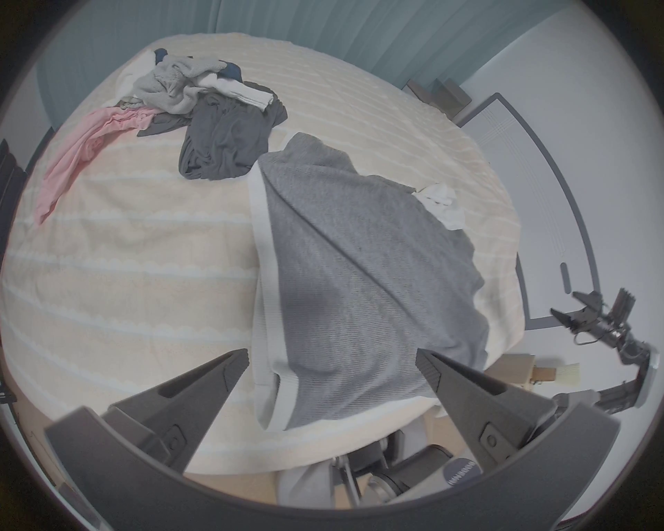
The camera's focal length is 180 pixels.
farther from camera: the surface at (337, 409) than the surface at (351, 103)? (Y/N)
Answer:
N.
Depth ordering question: the surface at (192, 253) in front of the surface at (433, 252) relative to the camera? (Y/N)
Answer:
Y.
How far into the scene is the surface at (273, 151), counting from the camera? Round it.
Answer:
Approx. 28 centimeters.
Measure how far the surface at (273, 151) and the surface at (339, 404) are from each other. Round it.
Answer:
Approx. 41 centimeters.
Need depth of the surface at (339, 404) from the camera. Round it.
Answer:
Approx. 20 centimeters.
